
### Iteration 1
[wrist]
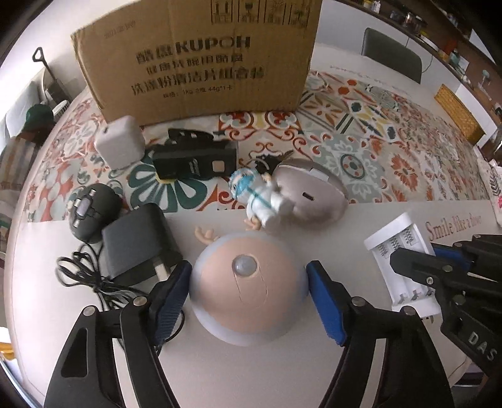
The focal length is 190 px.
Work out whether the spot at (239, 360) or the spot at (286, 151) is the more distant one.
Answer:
The spot at (286, 151).

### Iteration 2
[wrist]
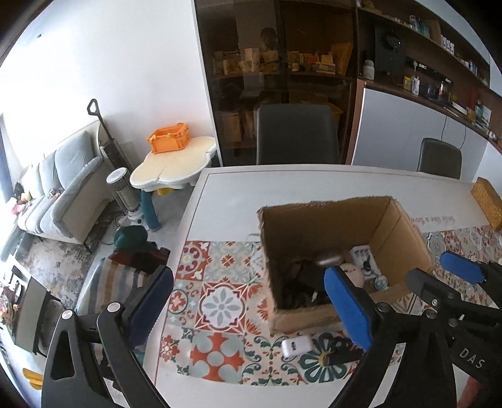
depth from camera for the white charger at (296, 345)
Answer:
22.5 centimeters.

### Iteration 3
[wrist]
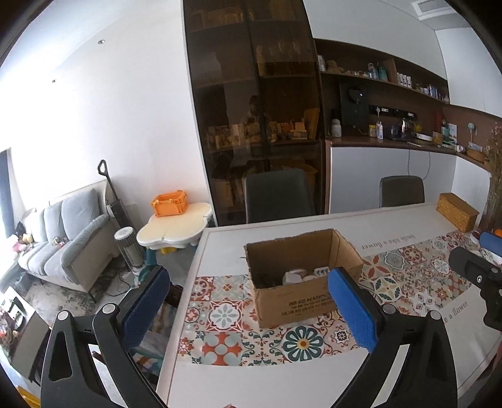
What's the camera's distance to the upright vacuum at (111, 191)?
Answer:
164.1 centimeters.
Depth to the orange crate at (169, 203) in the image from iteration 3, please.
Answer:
154.8 centimeters.
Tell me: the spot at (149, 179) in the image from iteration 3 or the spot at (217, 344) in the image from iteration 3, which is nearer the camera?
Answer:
The spot at (217, 344) in the image from iteration 3.
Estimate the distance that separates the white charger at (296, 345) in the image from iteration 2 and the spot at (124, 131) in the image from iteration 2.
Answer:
197.7 centimeters.
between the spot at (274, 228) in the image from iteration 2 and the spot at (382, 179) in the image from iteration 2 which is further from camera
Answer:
The spot at (382, 179) in the image from iteration 2.
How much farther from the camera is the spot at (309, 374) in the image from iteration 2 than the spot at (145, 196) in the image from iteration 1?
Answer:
6.4 centimeters.
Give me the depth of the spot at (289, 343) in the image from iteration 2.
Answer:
23.0 centimeters.
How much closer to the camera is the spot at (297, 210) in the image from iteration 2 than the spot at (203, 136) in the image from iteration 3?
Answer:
93.8 centimeters.
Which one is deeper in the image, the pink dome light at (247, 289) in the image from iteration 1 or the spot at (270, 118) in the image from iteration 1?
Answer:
The spot at (270, 118) in the image from iteration 1.
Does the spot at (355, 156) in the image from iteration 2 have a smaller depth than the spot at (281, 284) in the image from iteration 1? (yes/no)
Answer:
No.
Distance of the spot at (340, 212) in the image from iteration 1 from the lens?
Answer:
13.2 centimeters.
